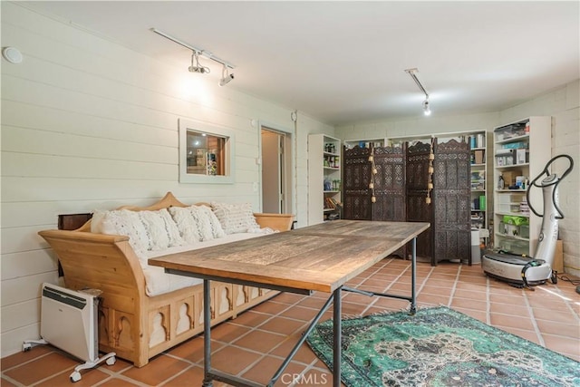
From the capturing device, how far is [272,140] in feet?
20.2

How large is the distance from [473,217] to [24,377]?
618 centimetres

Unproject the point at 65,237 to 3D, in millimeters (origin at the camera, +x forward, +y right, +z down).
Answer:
(2211, -1500, 291)

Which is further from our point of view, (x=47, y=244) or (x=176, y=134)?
(x=176, y=134)

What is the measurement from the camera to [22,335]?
8.00 feet

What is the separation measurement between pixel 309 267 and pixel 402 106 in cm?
494

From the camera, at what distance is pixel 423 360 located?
2.21m

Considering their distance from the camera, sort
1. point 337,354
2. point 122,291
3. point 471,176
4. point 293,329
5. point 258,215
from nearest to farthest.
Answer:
point 337,354 < point 122,291 < point 293,329 < point 258,215 < point 471,176

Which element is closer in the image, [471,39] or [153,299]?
[153,299]

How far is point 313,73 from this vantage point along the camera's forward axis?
400 cm

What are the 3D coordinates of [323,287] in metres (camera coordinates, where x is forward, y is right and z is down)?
(1.18, 0.12, 0.34)

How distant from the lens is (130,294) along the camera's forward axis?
7.21 ft

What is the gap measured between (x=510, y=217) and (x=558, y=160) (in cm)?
107

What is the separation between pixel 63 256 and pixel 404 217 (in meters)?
4.87

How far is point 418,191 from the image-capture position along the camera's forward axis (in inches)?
216

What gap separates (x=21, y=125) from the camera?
2.43 metres

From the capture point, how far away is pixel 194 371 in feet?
7.01

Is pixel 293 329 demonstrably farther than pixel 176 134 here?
No

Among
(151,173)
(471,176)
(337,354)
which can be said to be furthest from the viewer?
(471,176)

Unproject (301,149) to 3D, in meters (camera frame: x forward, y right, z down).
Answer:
(6.08, 0.21, -0.82)

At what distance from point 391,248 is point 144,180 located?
2.50 metres

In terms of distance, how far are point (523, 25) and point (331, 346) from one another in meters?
3.09

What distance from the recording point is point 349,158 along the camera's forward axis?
608 centimetres
